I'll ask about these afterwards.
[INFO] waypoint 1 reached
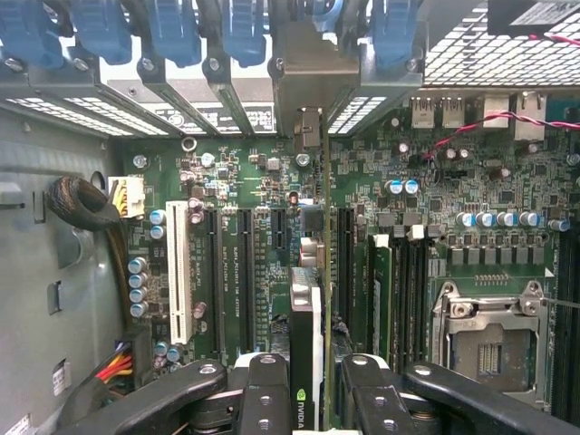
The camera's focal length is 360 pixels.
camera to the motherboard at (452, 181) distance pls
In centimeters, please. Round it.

22 cm

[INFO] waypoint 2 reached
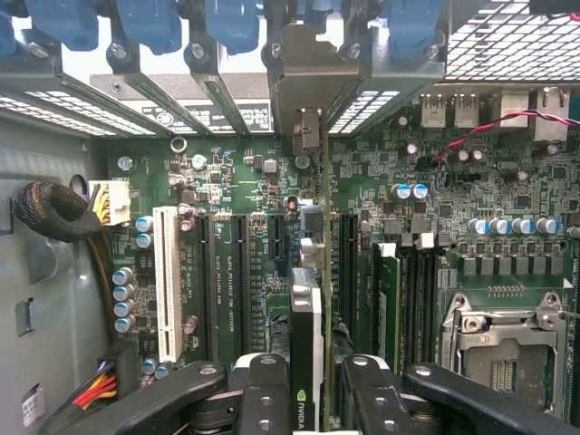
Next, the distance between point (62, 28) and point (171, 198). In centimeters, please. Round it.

13 cm

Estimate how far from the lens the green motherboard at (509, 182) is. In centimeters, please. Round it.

20 cm

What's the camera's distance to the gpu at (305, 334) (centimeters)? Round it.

12 cm

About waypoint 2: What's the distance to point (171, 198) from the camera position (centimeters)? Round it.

20 cm

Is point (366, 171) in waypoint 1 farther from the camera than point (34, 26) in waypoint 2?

Yes

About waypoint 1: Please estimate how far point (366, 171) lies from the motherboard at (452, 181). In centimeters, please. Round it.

6 cm

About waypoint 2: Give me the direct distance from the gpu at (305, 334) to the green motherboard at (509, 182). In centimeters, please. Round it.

16 cm

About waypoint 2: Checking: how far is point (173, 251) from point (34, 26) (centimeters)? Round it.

13 cm

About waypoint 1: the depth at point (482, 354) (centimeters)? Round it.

23 cm

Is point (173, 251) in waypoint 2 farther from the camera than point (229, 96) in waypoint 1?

Yes

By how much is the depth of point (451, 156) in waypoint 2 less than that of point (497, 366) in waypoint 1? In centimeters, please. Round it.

3 cm

